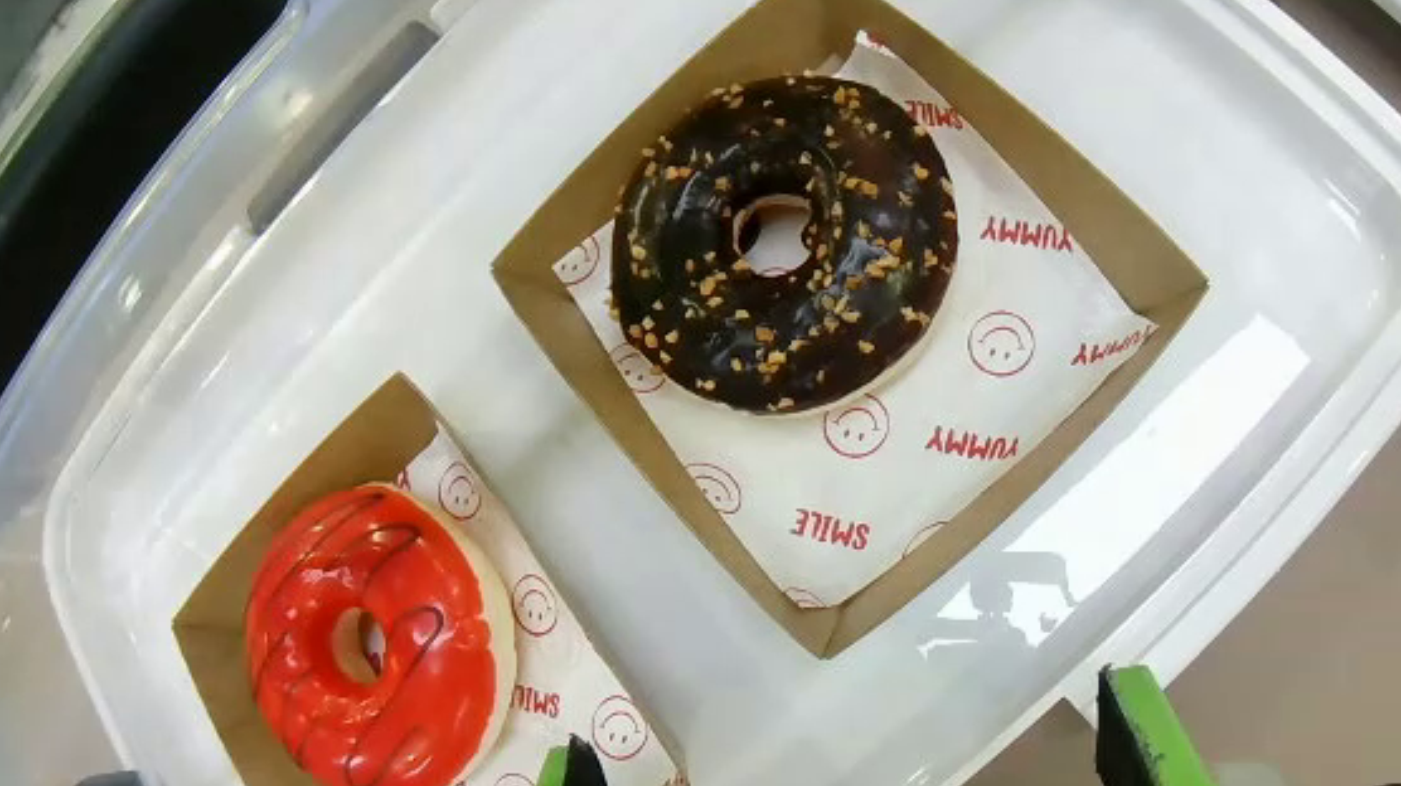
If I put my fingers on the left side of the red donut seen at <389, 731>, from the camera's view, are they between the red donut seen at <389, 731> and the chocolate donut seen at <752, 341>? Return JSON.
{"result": "no"}
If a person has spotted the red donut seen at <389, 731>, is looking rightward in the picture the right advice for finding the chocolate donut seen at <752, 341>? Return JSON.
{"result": "yes"}
